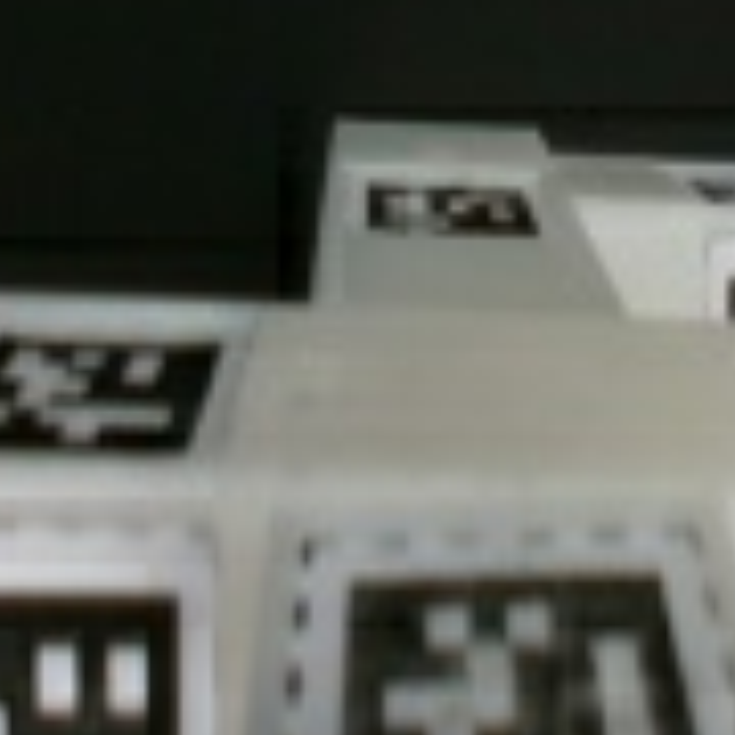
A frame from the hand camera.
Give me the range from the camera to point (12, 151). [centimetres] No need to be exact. About 19 centimeters.
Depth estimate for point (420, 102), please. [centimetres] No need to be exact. About 19 centimeters.
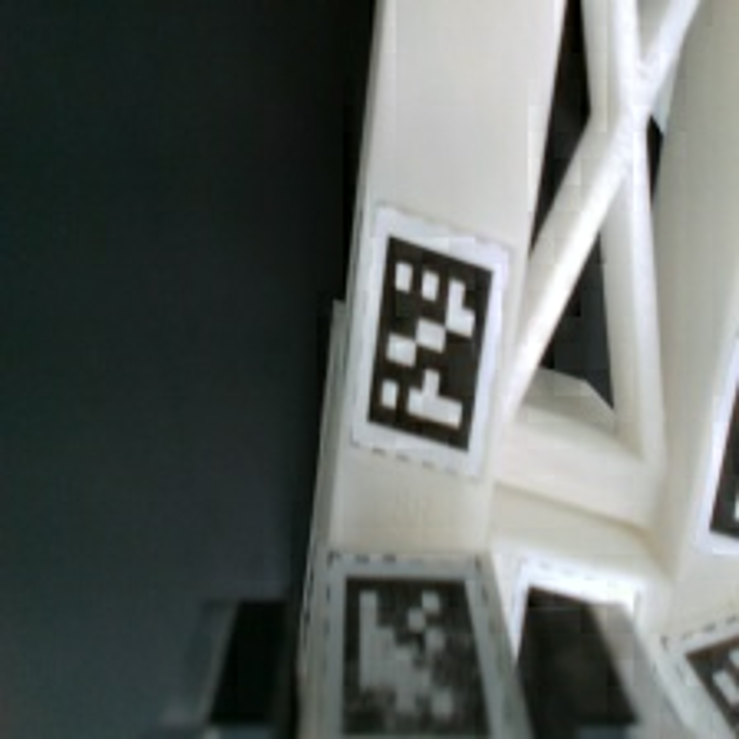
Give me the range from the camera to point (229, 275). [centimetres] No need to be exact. About 19 centimeters.
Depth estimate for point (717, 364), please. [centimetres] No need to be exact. About 10 centimeters.
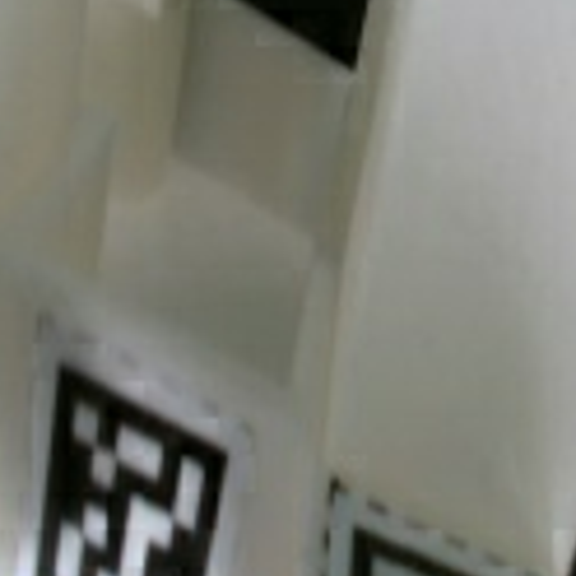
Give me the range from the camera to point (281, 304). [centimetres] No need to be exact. About 16 centimeters.
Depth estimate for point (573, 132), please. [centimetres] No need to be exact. About 7 centimeters.
